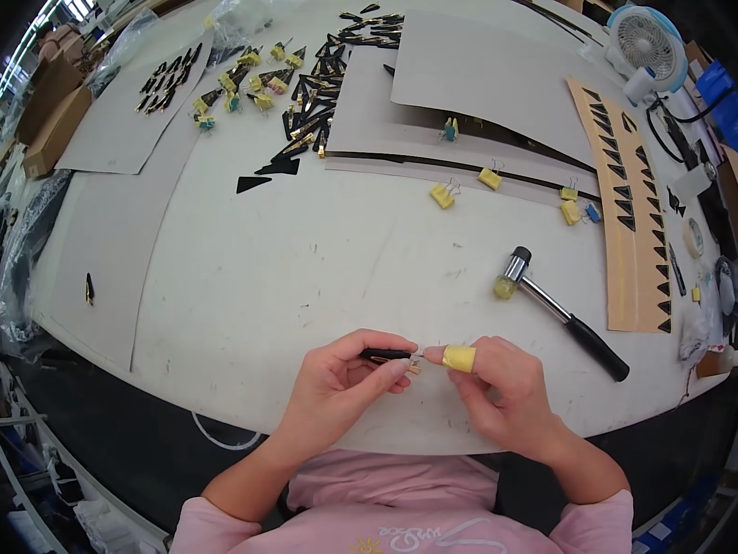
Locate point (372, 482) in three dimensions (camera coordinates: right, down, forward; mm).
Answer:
(3, 265, 299)

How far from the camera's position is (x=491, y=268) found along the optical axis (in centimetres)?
29.1

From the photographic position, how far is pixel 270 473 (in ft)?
0.68

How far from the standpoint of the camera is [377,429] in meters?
0.26

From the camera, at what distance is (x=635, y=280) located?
0.909ft

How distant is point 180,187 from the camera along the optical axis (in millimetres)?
331

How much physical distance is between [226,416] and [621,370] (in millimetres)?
499

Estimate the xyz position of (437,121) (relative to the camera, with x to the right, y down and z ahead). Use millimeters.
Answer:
(88, -202, 323)

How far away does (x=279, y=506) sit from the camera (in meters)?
0.33

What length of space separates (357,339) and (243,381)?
5.99 inches

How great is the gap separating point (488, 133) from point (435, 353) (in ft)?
0.91

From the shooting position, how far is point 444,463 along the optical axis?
1.055 feet

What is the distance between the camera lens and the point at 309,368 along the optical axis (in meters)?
0.21

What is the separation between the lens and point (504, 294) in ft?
0.88

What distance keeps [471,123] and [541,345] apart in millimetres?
286

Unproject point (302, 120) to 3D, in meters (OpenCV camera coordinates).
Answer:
(-0.092, -0.216, 0.342)

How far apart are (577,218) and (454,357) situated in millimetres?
260

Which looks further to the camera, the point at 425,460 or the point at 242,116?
the point at 242,116

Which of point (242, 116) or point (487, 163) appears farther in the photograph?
point (242, 116)

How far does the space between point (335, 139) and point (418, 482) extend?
45.2 centimetres
